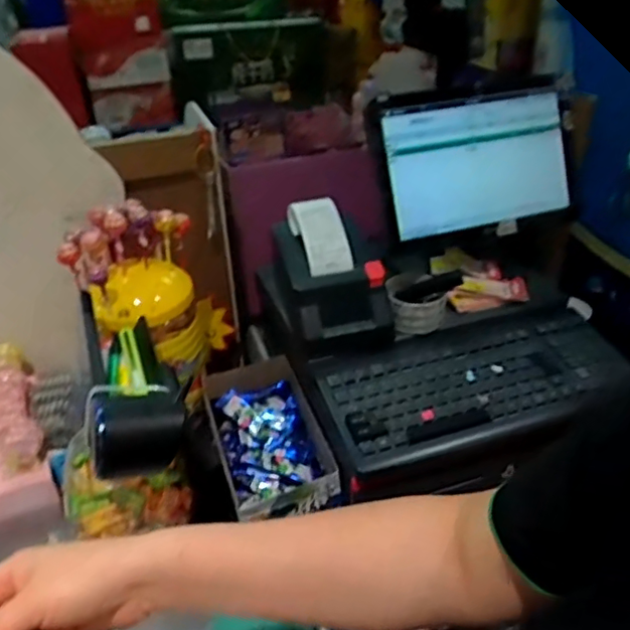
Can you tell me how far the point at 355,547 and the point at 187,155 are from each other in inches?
23.26

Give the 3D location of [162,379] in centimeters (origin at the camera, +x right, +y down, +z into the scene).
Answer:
(-15.4, 6.5, 61.3)

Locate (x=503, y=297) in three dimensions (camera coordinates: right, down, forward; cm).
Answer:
(26.1, -2.4, 83.5)

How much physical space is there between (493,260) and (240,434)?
0.43 meters

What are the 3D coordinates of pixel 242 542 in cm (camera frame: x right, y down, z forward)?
(-4.7, 14.7, 39.1)

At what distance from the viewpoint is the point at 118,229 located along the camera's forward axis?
2.337 feet

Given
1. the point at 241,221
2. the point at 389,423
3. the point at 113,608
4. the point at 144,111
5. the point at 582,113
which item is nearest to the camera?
the point at 113,608

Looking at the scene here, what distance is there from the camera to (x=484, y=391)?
0.72 metres

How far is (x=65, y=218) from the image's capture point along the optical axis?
78.9 centimetres

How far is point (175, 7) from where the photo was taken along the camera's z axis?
2.24 m

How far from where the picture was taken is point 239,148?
3.231 ft

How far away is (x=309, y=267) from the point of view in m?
0.77

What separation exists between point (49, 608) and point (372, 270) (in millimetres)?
510

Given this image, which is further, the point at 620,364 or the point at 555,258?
the point at 555,258

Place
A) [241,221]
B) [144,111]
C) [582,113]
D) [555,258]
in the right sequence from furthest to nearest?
[144,111] → [241,221] → [555,258] → [582,113]

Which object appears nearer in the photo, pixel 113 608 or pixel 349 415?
pixel 113 608

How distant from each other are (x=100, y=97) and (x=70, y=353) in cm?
161.4

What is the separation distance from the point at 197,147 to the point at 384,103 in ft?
0.84

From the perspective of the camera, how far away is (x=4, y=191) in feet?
2.46

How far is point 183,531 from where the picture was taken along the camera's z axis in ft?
1.27

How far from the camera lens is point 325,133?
1.15 metres

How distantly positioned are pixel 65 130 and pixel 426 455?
58.0 centimetres

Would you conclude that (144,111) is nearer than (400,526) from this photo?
No
